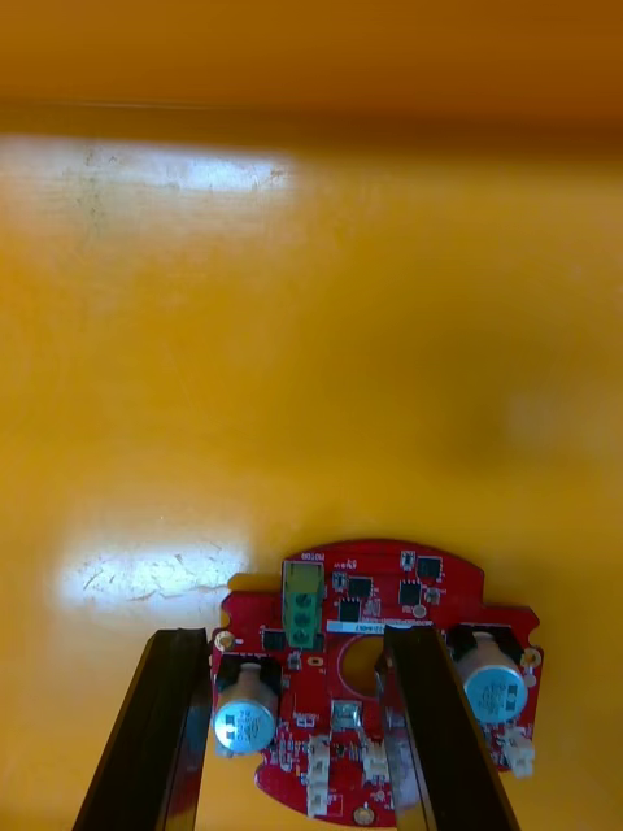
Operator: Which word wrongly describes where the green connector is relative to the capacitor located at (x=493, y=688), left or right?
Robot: Right.
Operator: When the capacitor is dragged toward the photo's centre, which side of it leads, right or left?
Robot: Left.
